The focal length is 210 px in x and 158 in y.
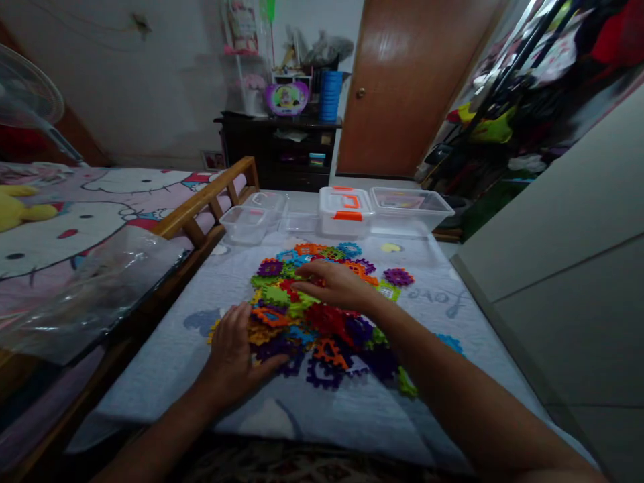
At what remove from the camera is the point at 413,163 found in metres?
2.22

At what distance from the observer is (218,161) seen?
2.29 metres

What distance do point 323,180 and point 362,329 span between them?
176.1cm

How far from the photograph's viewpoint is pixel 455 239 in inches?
61.98

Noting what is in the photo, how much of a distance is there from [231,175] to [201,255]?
1.366ft

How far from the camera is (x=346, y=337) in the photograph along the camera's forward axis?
0.34 m

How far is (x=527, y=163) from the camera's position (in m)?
1.10

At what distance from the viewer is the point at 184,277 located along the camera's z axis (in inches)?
21.58

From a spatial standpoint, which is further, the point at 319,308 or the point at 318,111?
the point at 318,111

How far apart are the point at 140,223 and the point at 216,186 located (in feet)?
1.06

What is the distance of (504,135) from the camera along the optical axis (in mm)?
1307

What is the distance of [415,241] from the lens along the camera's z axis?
61.9 centimetres

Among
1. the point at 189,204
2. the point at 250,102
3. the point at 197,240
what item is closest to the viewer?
the point at 189,204

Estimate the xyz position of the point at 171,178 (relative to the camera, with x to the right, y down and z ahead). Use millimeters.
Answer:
(-742, -414, 967)

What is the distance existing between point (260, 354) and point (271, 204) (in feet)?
1.58

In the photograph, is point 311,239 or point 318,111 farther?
point 318,111

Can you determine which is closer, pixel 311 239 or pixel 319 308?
pixel 319 308

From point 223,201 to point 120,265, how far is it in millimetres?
499

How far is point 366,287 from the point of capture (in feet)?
0.93

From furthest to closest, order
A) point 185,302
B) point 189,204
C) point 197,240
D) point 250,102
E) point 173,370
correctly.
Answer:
1. point 250,102
2. point 197,240
3. point 189,204
4. point 185,302
5. point 173,370

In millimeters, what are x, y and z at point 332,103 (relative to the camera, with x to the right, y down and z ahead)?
(71, -1274, 1419)

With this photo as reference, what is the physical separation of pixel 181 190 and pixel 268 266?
0.78 metres

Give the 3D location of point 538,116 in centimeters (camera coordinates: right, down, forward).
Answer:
(113.2, -87.2, 115.4)
